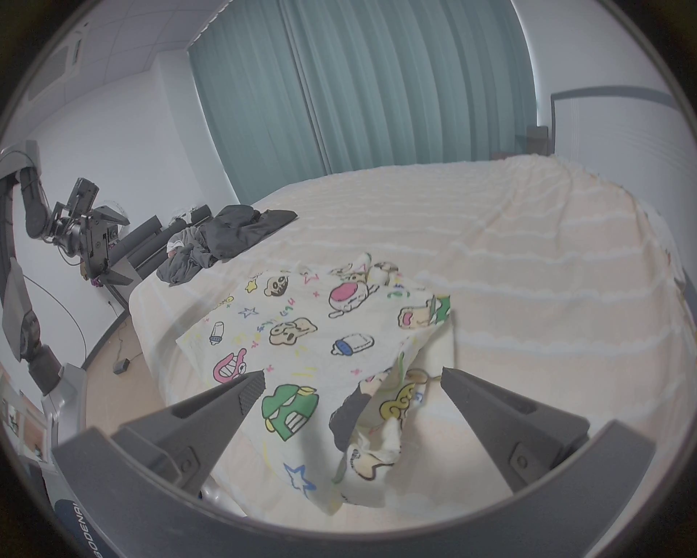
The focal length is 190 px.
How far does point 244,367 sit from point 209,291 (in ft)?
1.008

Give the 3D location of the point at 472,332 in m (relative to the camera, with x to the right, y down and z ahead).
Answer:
(0.128, 0.054, 0.168)

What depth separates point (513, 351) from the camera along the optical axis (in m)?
0.137

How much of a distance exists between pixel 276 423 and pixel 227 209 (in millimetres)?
766

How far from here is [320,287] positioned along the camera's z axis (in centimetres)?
21.7

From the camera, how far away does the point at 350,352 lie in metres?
0.157

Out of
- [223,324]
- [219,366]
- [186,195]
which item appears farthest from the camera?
[186,195]

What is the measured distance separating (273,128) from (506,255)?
2.219 m

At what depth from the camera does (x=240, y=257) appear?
1.567ft

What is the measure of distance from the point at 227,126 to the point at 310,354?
2.807 metres

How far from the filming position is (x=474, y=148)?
105.7cm

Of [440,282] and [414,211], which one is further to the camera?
[414,211]

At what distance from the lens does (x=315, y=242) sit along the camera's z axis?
0.416 metres

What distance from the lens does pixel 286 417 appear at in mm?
111

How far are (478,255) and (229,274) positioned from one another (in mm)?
512

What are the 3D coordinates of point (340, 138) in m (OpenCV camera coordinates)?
(-0.067, -1.218, 1.403)

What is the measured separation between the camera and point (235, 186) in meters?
2.219

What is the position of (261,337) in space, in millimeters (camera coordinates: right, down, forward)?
(-95, 64, 190)

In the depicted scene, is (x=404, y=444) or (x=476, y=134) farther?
(x=476, y=134)

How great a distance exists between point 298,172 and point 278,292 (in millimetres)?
1977

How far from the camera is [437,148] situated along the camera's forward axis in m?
1.154

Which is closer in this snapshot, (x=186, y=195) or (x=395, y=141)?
(x=395, y=141)

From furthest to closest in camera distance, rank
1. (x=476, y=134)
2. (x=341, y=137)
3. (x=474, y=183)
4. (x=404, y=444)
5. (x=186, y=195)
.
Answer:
(x=186, y=195), (x=341, y=137), (x=476, y=134), (x=474, y=183), (x=404, y=444)
